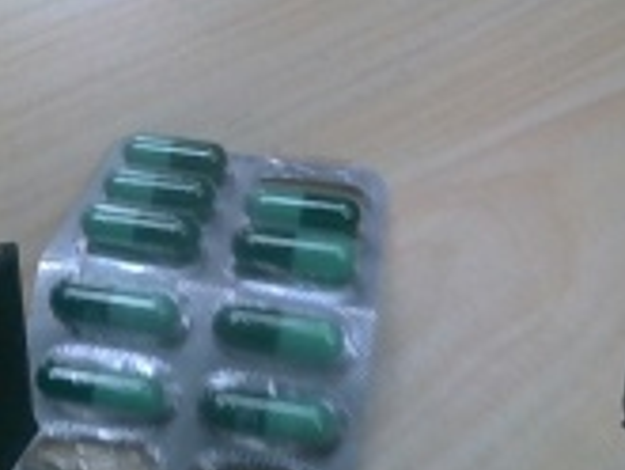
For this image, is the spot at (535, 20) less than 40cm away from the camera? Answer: yep
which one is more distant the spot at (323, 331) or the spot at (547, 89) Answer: the spot at (547, 89)
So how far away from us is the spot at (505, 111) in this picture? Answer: 19.0cm
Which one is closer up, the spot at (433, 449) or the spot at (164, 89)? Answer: the spot at (433, 449)
